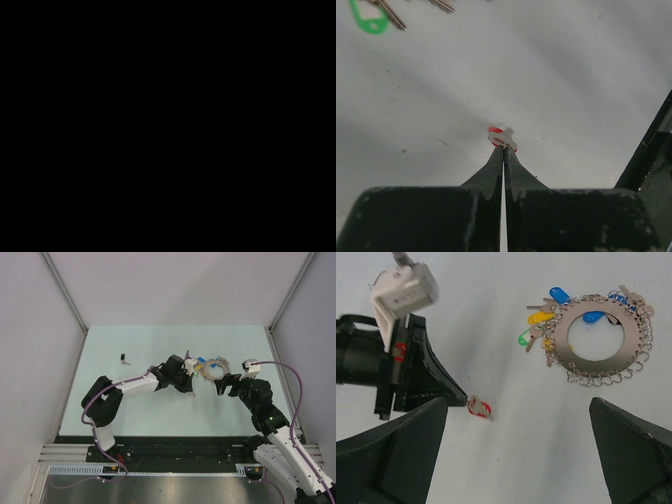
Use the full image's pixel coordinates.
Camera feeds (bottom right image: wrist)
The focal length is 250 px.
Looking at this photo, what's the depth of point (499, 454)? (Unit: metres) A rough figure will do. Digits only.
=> 0.36
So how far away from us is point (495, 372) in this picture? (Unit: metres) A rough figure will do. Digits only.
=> 0.41
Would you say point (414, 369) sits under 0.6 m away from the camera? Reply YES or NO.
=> YES
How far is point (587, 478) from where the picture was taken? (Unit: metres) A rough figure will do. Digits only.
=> 0.31
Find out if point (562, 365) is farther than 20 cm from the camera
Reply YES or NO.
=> YES
